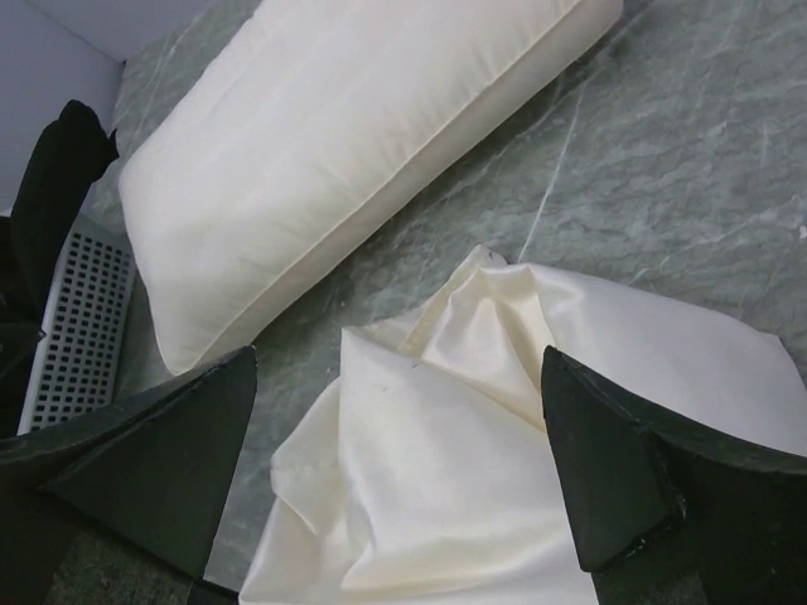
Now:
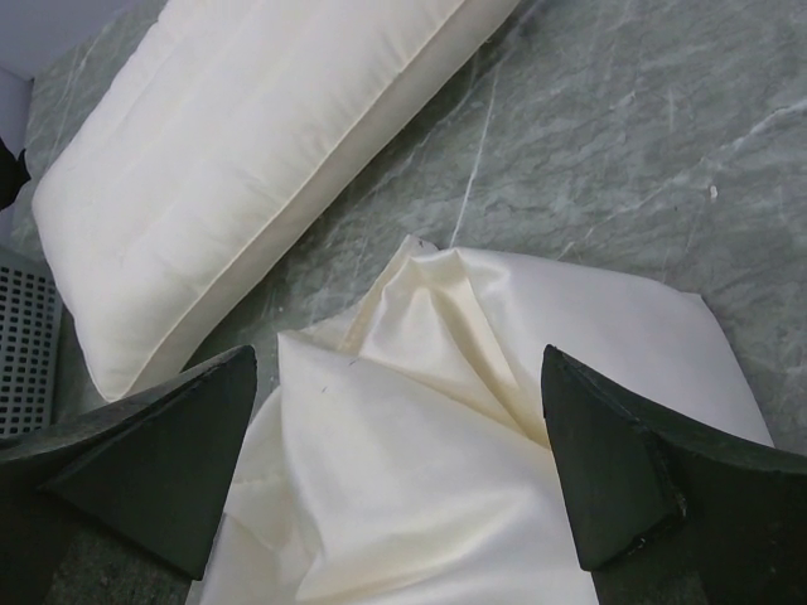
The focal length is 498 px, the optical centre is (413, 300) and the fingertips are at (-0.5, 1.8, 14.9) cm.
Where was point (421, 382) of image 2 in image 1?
[482, 392]
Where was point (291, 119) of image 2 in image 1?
[376, 122]
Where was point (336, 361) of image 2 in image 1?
[398, 362]
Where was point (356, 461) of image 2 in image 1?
[412, 462]
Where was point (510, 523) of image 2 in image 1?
[562, 542]
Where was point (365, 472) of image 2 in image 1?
[421, 473]
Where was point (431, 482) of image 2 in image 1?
[487, 491]
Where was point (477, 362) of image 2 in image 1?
[537, 378]
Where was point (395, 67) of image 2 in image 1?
[484, 80]
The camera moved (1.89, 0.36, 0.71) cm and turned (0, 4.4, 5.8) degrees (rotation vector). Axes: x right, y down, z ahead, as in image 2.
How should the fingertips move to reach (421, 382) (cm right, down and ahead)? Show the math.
Same point in image 1: (482, 392)
Lens distortion: small
Corrected for the turn = (482, 392) rotated by (0, -4.4, -5.8) degrees = (452, 386)
Disparity in x = 452 - 421 = 31 px
Pixels from centre = 452 - 413 = 39 px
Depth = (focal length × move right - pixels from centre × move ahead) / disparity = (498 × 1.89 - 39 × 0.71) / 31 = (941.22 - 27.69) / 31 = 913.53 / 31 = 29.5 cm
Right of the camera = (x - centre x) × depth / focal length = (421 - 413) × 29.5 / 498 = 0.5 cm
Down from the camera = (y - centre y) × depth / focal length = (382 - 300) × 29.5 / 498 = 4.9 cm
Offset = (right, down, depth) - fingertips = (0.5, 4.9, 29.5) - (-0.5, 1.8, 14.9) = (1.0, 3.1, 14.6) cm
Between the fingers? no
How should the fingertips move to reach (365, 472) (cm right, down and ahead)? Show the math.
Same point in image 1: (421, 473)
Lens distortion: small
Corrected for the turn = (421, 473) rotated by (0, -4.4, -5.8) degrees = (400, 473)
Disparity in x = 400 - 365 = 35 px
Pixels from centre = 400 - 413 = -13 px
Depth = (focal length × move right - pixels from centre × move ahead) / disparity = (498 × 1.89 - (-13) × 0.71) / 35 = (941.22 - (-9.23)) / 35 = 950.45 / 35 = 27.2 cm
Right of the camera = (x - centre x) × depth / focal length = (365 - 413) × 27.2 / 498 = -2.6 cm
Down from the camera = (y - centre y) × depth / focal length = (472 - 300) × 27.2 / 498 = 9.4 cm
Offset = (right, down, depth) - fingertips = (-2.6, 9.4, 27.2) - (-0.5, 1.8, 14.9) = (-2.1, 7.6, 12.3) cm
Between the fingers? no
